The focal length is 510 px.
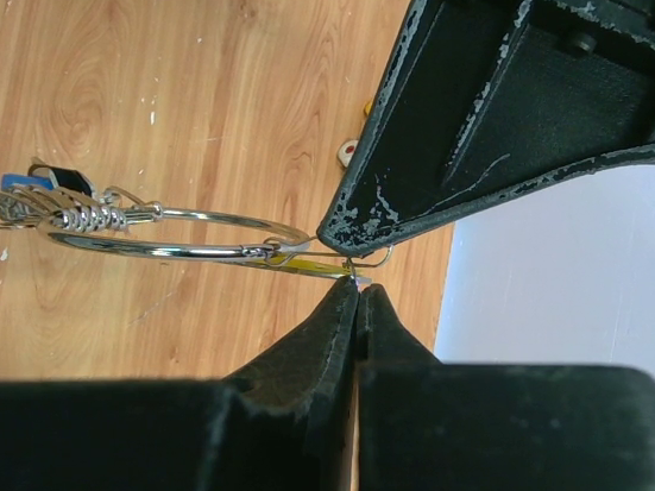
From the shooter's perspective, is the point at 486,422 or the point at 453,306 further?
the point at 453,306

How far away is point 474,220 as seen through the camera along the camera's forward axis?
74.4 cm

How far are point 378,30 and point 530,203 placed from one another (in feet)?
1.076

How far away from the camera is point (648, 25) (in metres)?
0.095

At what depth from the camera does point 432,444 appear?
0.031m

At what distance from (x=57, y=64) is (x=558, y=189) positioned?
0.595 meters

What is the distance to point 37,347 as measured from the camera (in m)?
0.334

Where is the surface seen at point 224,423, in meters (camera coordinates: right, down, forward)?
(-0.007, 0.013, 0.039)

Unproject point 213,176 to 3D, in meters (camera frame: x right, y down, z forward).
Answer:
(-0.088, -0.055, 0.411)

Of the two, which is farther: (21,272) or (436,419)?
(21,272)

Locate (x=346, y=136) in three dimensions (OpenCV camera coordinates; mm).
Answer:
(21, -113, 524)

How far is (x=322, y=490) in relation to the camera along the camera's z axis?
0.067m

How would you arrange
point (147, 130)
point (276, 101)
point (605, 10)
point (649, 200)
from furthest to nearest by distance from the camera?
point (649, 200) > point (276, 101) > point (147, 130) > point (605, 10)

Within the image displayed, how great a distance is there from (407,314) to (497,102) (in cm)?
57.5

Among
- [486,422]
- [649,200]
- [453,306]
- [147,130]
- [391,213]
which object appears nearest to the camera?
[486,422]

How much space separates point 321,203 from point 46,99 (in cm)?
25.9

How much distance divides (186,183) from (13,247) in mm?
120

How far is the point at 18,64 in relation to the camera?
0.300 m

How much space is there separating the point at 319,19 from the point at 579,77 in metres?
0.403

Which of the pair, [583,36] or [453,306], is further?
[453,306]

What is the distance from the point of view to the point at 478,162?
0.406ft

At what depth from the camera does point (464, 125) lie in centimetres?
11.9

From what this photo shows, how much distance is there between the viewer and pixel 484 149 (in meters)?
0.122
